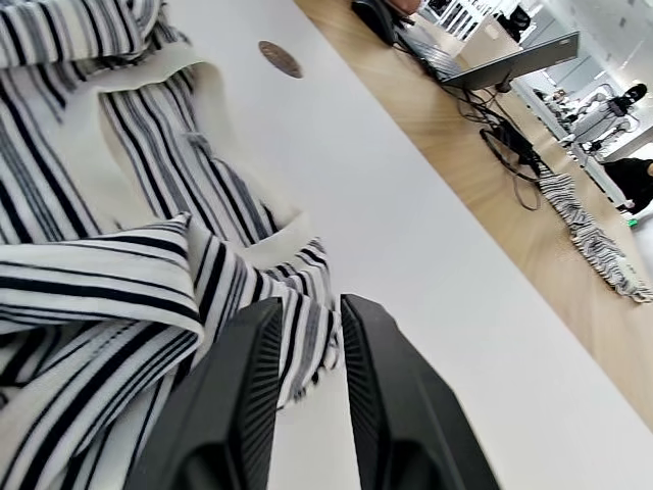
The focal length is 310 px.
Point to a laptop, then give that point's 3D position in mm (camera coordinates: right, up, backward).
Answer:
(520,62), at (386, 400, -604)

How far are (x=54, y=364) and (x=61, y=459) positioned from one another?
0.026 m

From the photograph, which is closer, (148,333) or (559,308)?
(148,333)

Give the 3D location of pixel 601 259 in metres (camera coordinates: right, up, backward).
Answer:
(0.467, 0.012, -0.519)

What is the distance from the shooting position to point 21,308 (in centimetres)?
8.3

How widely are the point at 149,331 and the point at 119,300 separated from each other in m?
0.014

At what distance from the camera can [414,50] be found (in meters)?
0.577

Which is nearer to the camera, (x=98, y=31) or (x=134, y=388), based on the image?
(x=134, y=388)

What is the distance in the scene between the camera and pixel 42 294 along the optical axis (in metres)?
0.085

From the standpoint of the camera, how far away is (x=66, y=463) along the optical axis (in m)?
0.084

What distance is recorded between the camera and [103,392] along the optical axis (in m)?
0.091

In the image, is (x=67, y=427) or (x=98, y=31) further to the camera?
(x=98, y=31)

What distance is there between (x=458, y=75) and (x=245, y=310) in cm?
68.5

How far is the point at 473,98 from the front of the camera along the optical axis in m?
0.647

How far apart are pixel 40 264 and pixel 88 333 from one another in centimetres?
2.4

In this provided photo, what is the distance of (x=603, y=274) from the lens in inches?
19.76

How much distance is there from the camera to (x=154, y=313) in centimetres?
9.4

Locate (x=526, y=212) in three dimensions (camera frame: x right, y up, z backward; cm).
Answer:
(30.3, 8.1, -46.3)
